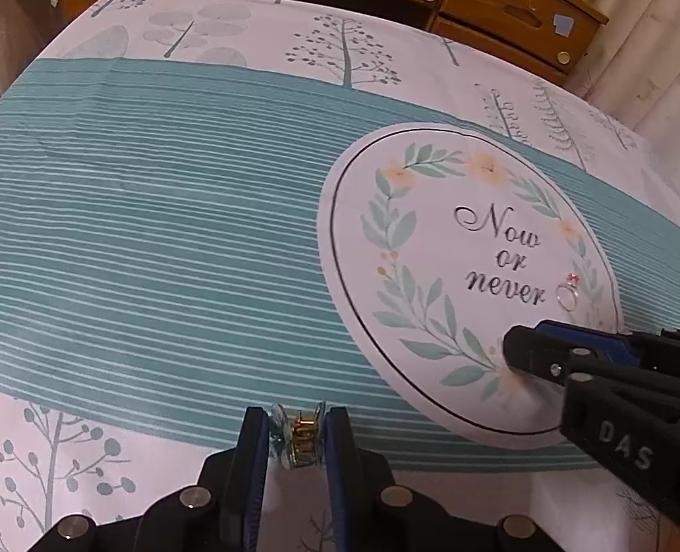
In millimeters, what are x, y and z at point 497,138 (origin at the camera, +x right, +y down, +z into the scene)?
(118, -102, 271)

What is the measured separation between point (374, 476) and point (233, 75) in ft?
0.805

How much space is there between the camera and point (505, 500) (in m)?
0.145

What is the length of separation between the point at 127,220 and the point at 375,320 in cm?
12.0

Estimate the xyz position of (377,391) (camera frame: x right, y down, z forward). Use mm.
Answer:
(15, 46, 156)

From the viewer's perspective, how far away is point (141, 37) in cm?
24.4

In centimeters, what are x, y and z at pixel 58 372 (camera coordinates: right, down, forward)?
(-10.8, 3.6, 12.6)

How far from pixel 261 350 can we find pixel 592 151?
35.0 cm

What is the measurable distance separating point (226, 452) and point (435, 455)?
0.091 metres

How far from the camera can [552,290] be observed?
0.688 feet

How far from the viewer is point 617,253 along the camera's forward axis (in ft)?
0.821

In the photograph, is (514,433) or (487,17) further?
(487,17)

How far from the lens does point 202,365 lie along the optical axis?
5.67 inches

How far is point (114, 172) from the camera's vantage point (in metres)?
0.177

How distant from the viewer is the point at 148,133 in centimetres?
19.5

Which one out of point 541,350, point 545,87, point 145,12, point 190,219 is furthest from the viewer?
point 545,87

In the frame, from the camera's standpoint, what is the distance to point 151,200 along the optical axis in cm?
17.5

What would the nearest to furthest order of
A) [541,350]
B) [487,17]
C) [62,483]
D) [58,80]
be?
[62,483]
[541,350]
[58,80]
[487,17]

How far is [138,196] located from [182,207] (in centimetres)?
2.4

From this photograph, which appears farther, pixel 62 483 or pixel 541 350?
pixel 541 350

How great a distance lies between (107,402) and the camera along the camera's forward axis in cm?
12.7

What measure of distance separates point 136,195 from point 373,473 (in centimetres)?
16.2

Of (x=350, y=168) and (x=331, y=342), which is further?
(x=350, y=168)
